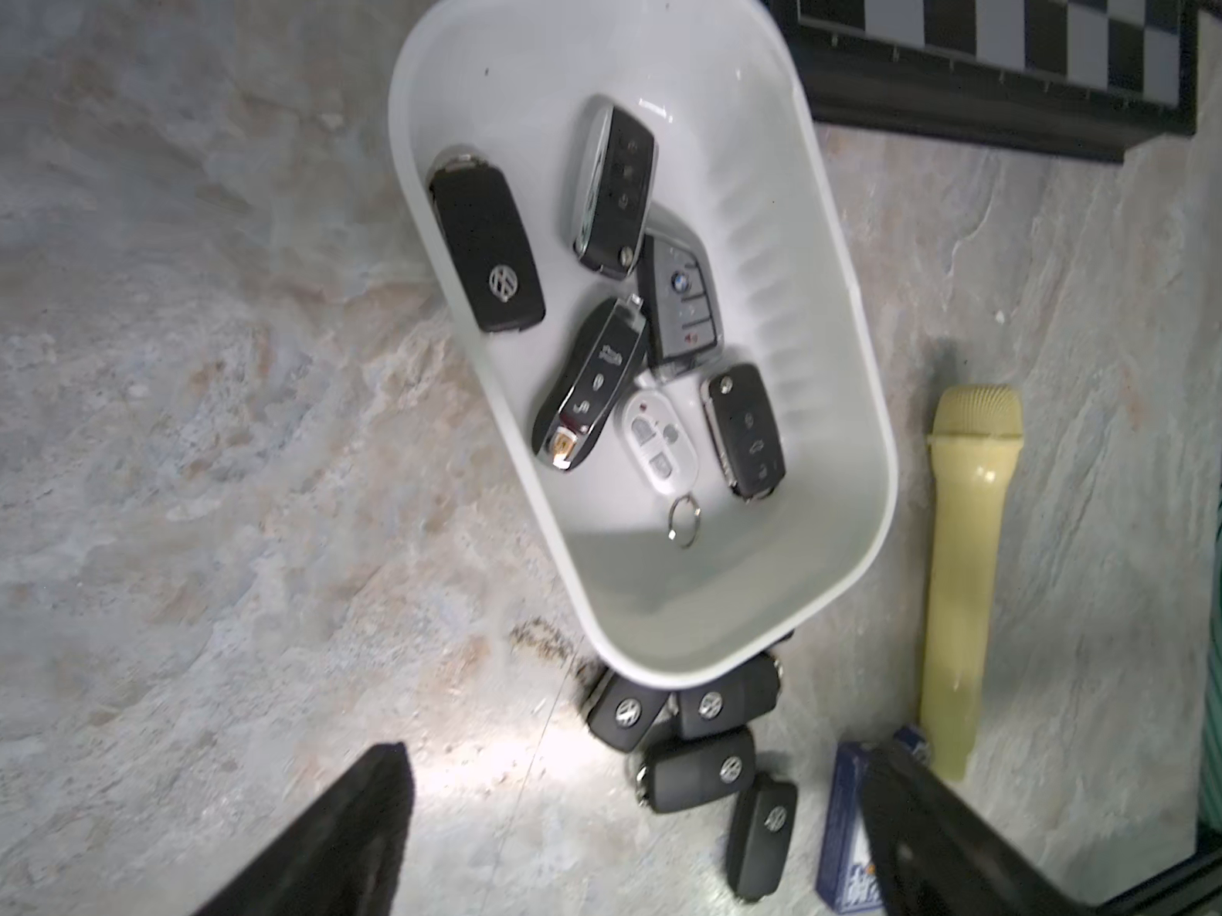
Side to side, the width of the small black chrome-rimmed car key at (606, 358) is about 27 mm.
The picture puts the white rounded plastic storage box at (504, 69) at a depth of 197 mm.
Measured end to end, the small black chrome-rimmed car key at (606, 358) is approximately 82 mm.
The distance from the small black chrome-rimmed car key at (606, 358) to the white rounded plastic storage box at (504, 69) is 109 mm.
